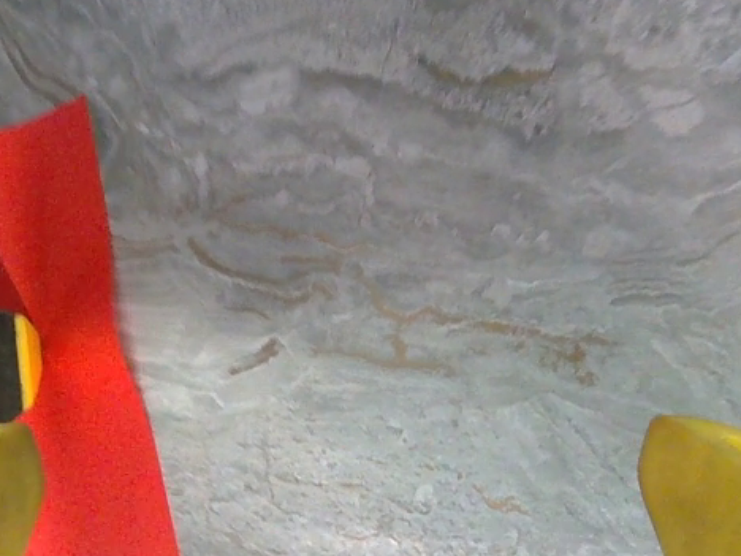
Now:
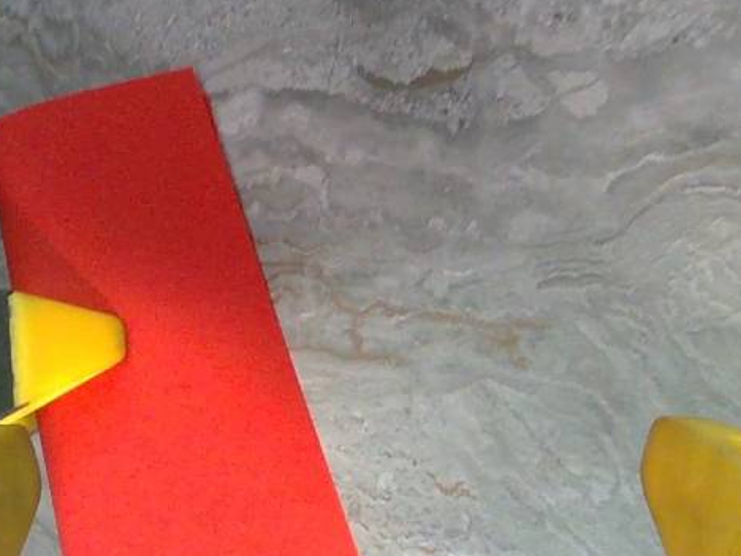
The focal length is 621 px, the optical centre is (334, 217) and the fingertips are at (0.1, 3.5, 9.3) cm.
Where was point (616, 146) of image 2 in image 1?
[708, 168]
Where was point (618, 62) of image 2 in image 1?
[716, 84]
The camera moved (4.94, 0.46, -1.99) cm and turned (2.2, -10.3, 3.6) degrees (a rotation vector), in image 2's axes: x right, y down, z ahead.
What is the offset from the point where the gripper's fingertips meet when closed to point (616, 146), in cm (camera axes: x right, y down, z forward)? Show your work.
In image 1: (708, 168)
Lens distortion: small
With the camera's turn undone = (708, 168) rotated by (-2.2, 10.3, -3.6) degrees = (875, 156)
Parallax in x = 875 - 616 = 259 px
Pixels from centre = 875 - 334 = 541 px
Depth = (focal length · move right - pixels from centre · move ahead) / parallax = (621 · 4.94 - 541 · (-1.99)) / 259 = (3067.74 - (-1076.59)) / 259 = 4144.33 / 259 = 16.0 cm
Right of the camera = (x - centre x) · depth / focal length = (616 - 334) · 16.0 / 621 = 7.3 cm
Down from the camera = (y - centre y) · depth / focal length = (146 - 217) · 16.0 / 621 = -1.8 cm
Offset = (right, down, depth) - fingertips = (7.3, -1.8, 16.0) - (0.1, 3.5, 9.3) = (7.2, -5.3, 6.7) cm
If I closed now, would that point be between the fingertips? no
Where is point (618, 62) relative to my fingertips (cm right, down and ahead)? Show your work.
In image 1: (716, 84)
Lens distortion: small
With the camera's turn undone = (716, 84) rotated by (-2.2, 10.3, -3.6) degrees = (876, 61)
Parallax in x = 876 - 618 = 258 px
Pixels from centre = 876 - 334 = 542 px
Depth = (focal length · move right - pixels from centre · move ahead) / parallax = (621 · 4.94 - 542 · (-1.99)) / 258 = (3067.74 - (-1078.58)) / 258 = 4146.32 / 258 = 16.1 cm
Right of the camera = (x - centre x) · depth / focal length = (618 - 334) · 16.1 / 621 = 7.4 cm
Down from the camera = (y - centre y) · depth / focal length = (62 - 217) · 16.1 / 621 = -4.0 cm
Offset = (right, down, depth) - fingertips = (7.4, -4.0, 16.1) - (0.1, 3.5, 9.3) = (7.3, -7.5, 6.8) cm
If I closed now, would that point be between the fingertips? no
